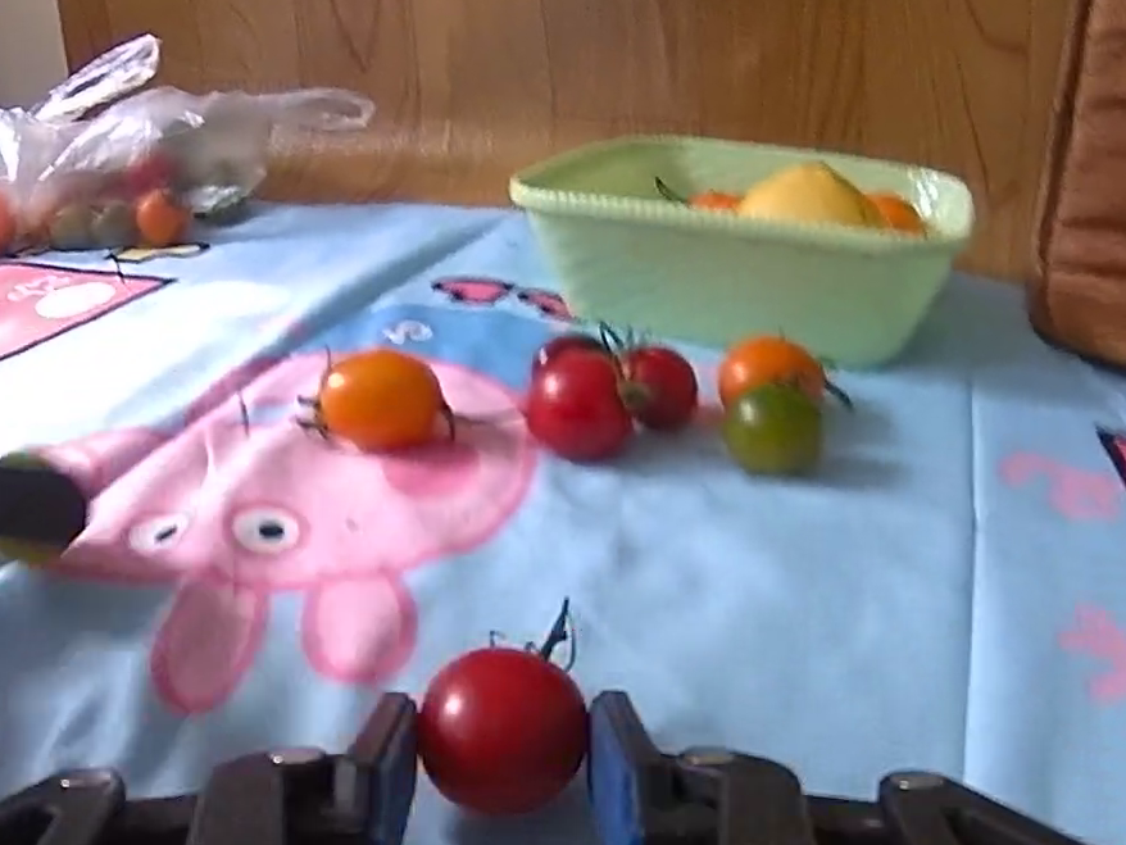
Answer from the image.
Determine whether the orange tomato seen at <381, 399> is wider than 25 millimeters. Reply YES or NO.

YES

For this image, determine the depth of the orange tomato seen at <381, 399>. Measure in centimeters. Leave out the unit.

27.0

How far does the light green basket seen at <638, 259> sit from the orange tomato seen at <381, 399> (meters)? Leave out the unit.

0.115

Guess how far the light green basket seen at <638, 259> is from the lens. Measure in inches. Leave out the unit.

12.9

